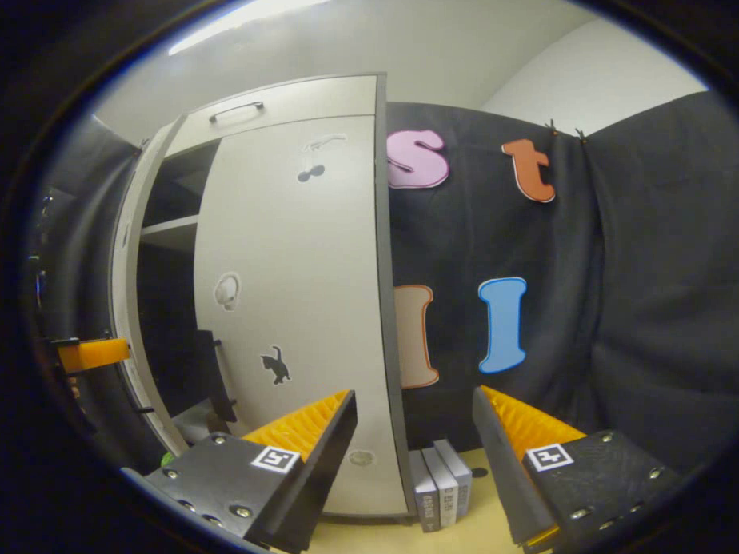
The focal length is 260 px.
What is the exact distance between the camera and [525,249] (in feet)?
2.021

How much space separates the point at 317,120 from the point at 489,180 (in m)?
0.522

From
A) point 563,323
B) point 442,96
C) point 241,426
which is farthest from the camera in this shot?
point 442,96

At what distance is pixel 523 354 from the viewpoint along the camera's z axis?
2.056 ft

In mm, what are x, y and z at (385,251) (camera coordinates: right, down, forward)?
(19, -34, 299)

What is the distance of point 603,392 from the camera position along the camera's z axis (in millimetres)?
506

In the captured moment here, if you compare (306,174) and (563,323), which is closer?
(306,174)

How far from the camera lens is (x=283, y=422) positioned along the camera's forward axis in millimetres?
103

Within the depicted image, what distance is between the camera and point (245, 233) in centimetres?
30.4

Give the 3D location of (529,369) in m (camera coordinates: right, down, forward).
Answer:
(0.479, 0.327, 0.626)

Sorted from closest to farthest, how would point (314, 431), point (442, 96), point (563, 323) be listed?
point (314, 431)
point (563, 323)
point (442, 96)

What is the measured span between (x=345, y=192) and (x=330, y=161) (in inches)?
2.39

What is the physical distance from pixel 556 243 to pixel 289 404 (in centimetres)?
79.7

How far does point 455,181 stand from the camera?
2.052ft

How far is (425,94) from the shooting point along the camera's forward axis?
171.9cm

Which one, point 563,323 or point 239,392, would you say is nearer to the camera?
point 239,392

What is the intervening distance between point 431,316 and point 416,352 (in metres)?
0.112

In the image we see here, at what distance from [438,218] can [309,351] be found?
0.491 metres

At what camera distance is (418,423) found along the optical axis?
24.61 inches

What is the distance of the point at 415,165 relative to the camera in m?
0.625

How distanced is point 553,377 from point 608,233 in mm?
593

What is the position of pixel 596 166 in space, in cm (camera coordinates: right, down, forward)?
(82.4, -50.1, 59.8)

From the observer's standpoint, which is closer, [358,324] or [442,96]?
[358,324]
